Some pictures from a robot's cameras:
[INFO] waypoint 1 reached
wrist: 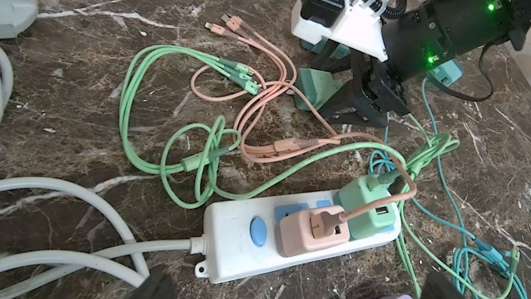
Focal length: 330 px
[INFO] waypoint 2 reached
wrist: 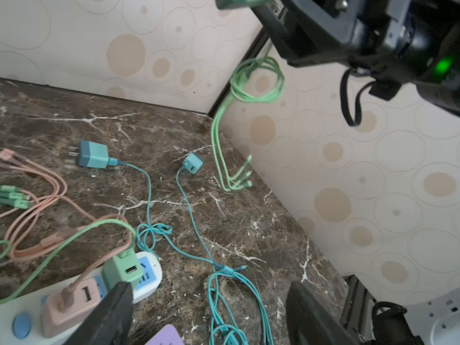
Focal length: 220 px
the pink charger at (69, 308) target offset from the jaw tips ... left 121mm; down 104mm; forward 64mm
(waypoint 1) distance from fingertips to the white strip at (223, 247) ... 163mm
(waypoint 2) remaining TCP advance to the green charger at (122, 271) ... 106mm
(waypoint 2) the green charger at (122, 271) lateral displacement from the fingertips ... left 89mm
